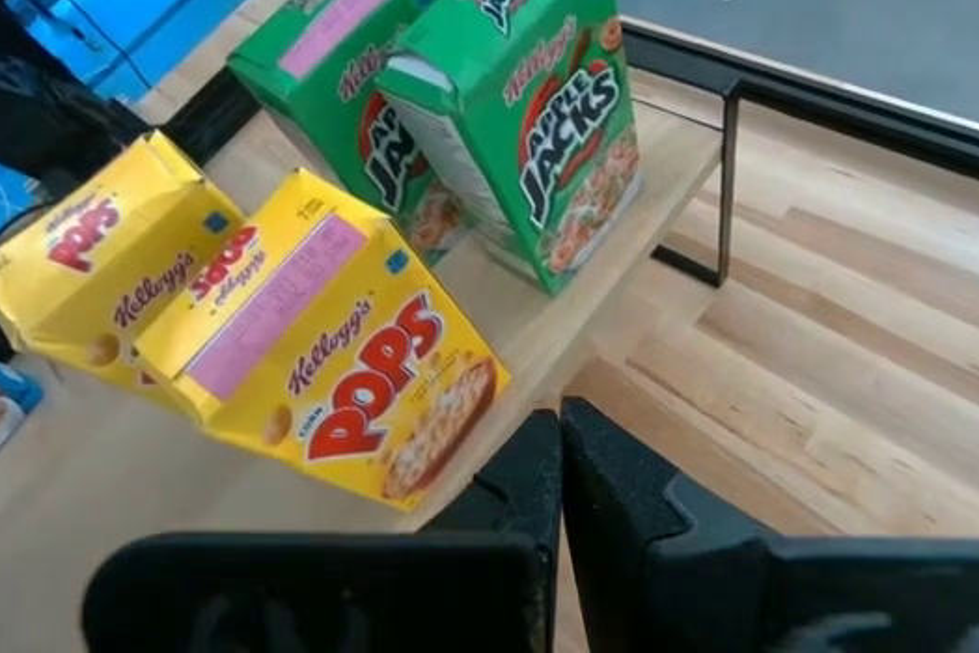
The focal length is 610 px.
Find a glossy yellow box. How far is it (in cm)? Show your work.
Position in the image: (325, 361)
Edges: (250, 450), (422, 264)
Apparent span = sqrt((422 - 250)^2 + (450 - 264)^2) = 253 px
True span: about 7.1 cm
Depth = focal length * true span / apparent span = 610 * 7.1 / 253 = 17.1 cm
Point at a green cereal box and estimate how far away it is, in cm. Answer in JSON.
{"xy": [502, 81], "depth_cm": 18.3}
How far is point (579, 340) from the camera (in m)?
0.268
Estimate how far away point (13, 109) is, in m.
0.492
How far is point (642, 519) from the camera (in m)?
0.063
